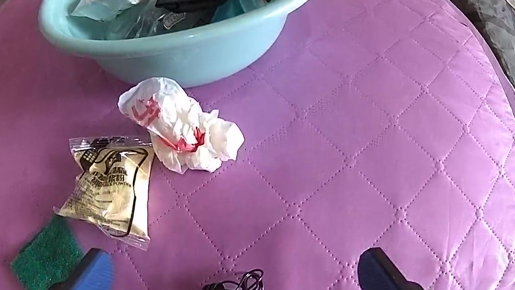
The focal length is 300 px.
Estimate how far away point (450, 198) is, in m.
0.200
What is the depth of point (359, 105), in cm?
24.5
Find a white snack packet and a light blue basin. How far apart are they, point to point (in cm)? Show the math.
White snack packet: at (190, 137), depth ≈ 20.3 cm
Light blue basin: at (207, 54), depth ≈ 20.5 cm
Offset across the image ≈ 6.2 cm
Depth offset = 20.5 - 20.3 = 0.2 cm
Total distance = √(offset across the image² + depth offset²) = √(6.2² + 0.2²) = 6.2 cm
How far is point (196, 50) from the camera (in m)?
0.194
